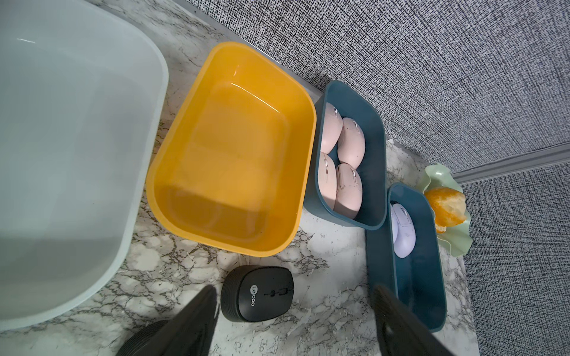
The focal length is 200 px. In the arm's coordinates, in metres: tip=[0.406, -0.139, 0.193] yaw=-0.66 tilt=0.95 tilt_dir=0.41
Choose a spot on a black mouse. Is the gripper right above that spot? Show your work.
Black mouse: at (257, 293)
Spot straight below the gripper: (207, 269)
Gap right in the picture ≈ 0.050 m
Gap up in the picture ≈ -0.024 m
Picture right, in the arm's axes = (cos(yaw), sin(yaw)) = (cos(-0.66), sin(-0.66)) = (0.790, -0.613)
Picture up, in the arm's axes = (-sin(yaw), cos(yaw)) = (0.613, 0.790)
Move = gap right × picture right + gap up × picture up = 0.050 × (0.790, -0.613) + (-0.024) × (0.613, 0.790) = (0.025, -0.050) m
New position = tip + move = (0.406, -0.139) + (0.025, -0.050) = (0.431, -0.189) m
Length of the move = √(0.025² + (-0.050)²) = 0.056 m
Lined up (within 0.02 m)? 0.056 ≥ 0.02, so no
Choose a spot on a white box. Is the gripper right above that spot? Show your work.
White box: at (61, 138)
Spot straight below the gripper: (207, 269)
Gap right in the picture ≈ -0.149 m
Gap up in the picture ≈ 0.117 m
Picture right, in the arm's axes = (cos(yaw), sin(yaw)) = (cos(-0.66), sin(-0.66)) = (0.790, -0.613)
Picture up, in the arm's axes = (-sin(yaw), cos(yaw)) = (0.613, 0.790)
Move = gap right × picture right + gap up × picture up = -0.149 × (0.790, -0.613) + 0.117 × (0.613, 0.790) = (-0.046, 0.184) m
New position = tip + move = (0.406, -0.139) + (-0.046, 0.184) = (0.360, 0.045) m
Length of the move = √((-0.046)² + 0.184²) = 0.190 m
Lined up (within 0.02 m)? 0.190 ≥ 0.02, so no
